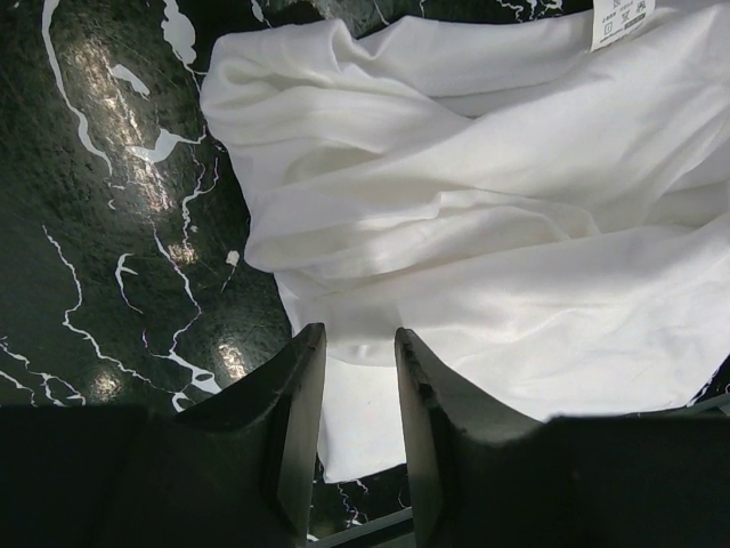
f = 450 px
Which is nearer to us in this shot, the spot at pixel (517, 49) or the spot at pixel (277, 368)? the spot at pixel (277, 368)
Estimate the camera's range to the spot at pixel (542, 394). 21.8 cm
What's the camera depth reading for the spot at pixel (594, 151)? 16.7 cm
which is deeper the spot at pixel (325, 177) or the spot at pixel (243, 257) the spot at pixel (243, 257)
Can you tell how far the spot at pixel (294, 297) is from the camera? 16.7 cm
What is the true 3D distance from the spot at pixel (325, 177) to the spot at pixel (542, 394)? 15.5 cm
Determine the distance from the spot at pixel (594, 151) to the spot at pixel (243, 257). 14.0 cm
